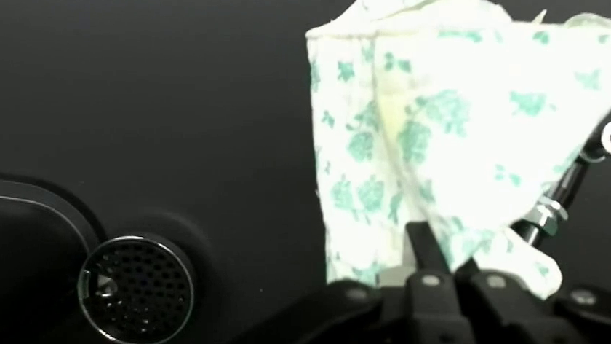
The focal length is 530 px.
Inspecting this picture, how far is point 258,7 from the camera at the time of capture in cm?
40.5

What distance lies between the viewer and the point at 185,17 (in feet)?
1.345

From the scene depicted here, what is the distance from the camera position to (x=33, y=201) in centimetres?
42.7

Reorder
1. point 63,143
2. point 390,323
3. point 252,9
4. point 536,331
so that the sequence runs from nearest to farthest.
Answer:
1. point 536,331
2. point 390,323
3. point 252,9
4. point 63,143

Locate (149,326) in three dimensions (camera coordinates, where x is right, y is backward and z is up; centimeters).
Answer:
(-12.1, -41.8, -12.1)

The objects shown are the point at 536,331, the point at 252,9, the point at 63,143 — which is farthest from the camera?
the point at 63,143

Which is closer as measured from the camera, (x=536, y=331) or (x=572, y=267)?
(x=536, y=331)

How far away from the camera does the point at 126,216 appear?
1.439 feet

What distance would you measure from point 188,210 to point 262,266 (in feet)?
0.247

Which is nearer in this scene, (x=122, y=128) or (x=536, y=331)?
(x=536, y=331)

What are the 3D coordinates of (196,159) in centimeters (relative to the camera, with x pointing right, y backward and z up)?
(-8.5, -42.7, 0.9)

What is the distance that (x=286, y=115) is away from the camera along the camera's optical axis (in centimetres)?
41.5

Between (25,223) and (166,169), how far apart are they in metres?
0.110

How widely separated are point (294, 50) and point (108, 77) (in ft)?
0.472

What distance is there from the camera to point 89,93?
42.4 centimetres

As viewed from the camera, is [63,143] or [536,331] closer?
[536,331]

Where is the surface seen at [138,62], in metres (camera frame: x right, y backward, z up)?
(-0.126, -0.418, 0.082)

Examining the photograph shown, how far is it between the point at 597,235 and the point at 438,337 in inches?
14.99

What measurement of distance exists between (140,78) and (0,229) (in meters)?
0.147

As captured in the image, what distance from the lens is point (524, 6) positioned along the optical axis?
391 mm

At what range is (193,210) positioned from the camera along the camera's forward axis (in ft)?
1.422

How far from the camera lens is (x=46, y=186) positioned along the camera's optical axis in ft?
1.442

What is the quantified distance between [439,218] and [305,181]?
10.51 inches
